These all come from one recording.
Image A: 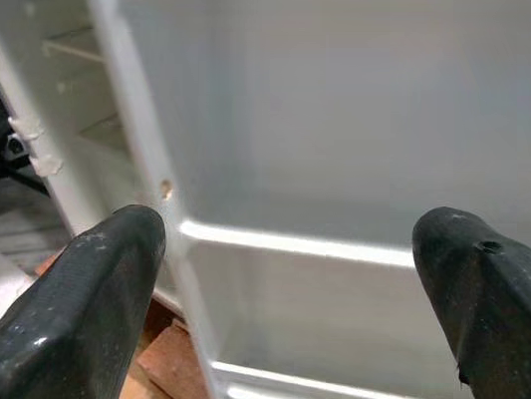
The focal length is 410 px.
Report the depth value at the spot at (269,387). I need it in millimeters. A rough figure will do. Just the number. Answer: 527
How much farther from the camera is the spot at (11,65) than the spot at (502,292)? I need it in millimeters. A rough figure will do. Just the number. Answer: 573
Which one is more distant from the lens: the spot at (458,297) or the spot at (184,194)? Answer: spot at (184,194)
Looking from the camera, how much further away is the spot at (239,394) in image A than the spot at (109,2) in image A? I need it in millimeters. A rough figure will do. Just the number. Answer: 311
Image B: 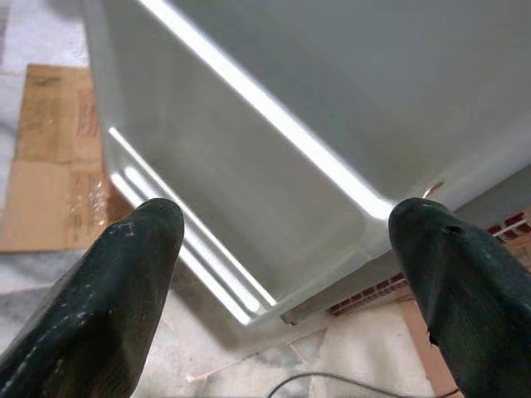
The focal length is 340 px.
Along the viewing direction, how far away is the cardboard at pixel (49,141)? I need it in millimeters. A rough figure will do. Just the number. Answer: 878
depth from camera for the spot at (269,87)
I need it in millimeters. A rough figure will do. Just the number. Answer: 277
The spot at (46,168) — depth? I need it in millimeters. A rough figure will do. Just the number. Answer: 838
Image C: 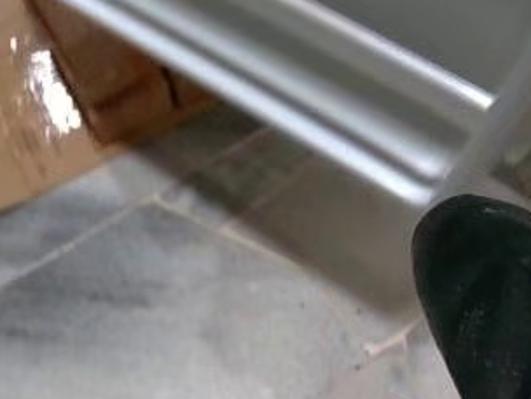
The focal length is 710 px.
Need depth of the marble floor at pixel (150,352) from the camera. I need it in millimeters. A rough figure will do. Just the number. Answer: 718
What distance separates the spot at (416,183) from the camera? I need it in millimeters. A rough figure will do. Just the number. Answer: 457
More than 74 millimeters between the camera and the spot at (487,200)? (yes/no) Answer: yes
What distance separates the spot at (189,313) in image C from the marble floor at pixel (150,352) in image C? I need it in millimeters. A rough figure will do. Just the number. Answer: 56
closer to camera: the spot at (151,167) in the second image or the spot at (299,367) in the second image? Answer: spot at (151,167) in the second image
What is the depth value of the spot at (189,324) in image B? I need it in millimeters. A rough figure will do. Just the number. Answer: 755
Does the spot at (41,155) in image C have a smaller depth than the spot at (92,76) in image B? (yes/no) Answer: no
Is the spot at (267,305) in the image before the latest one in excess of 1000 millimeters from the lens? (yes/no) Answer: no
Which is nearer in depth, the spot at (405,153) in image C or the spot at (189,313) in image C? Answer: spot at (405,153) in image C
